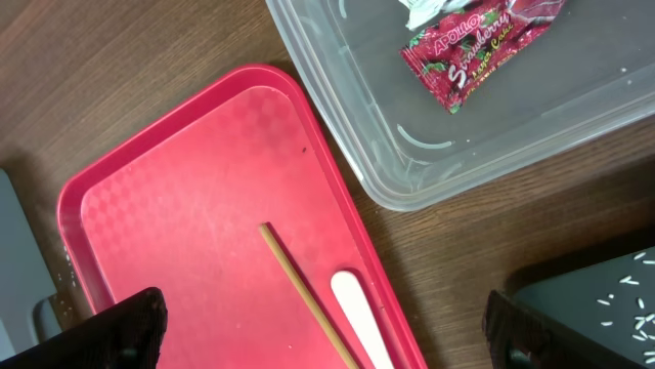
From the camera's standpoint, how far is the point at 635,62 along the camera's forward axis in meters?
0.196

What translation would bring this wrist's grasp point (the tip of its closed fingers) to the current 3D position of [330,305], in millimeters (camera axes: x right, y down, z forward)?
(5, 65, 177)

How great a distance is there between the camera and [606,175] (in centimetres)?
21.0

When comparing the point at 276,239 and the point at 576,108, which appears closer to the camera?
the point at 576,108

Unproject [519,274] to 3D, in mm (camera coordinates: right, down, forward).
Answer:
(137, 63, 231)

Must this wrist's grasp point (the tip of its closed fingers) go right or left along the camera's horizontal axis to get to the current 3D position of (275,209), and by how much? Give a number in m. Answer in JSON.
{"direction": "left", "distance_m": 0.040}

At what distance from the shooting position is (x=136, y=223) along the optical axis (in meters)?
0.327

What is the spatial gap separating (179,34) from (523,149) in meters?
0.289

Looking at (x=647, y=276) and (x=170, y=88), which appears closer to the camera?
(x=647, y=276)

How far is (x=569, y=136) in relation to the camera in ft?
0.446

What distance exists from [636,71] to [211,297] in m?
0.356

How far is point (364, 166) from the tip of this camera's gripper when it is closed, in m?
0.074

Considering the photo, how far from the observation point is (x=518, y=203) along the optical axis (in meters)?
0.226

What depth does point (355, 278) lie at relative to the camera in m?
0.259

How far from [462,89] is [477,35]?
0.115ft

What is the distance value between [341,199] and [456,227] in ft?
0.284

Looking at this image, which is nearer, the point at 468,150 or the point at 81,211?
the point at 468,150

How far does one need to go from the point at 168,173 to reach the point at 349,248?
0.597 feet

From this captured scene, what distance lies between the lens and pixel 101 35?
0.322 m

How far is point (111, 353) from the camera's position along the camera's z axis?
72 mm

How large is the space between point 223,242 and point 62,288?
0.751 ft

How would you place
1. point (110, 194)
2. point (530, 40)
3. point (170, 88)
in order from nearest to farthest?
point (530, 40) → point (170, 88) → point (110, 194)

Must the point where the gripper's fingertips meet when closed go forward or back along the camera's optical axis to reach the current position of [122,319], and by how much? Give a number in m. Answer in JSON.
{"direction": "back", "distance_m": 0.020}

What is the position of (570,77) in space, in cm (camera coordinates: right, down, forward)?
(15.4, -6.6, 20.5)

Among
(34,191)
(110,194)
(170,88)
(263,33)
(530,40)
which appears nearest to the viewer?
(530,40)

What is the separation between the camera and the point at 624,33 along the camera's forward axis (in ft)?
0.641

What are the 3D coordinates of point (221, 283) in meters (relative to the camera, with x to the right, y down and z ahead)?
(-0.094, 0.091, 0.303)
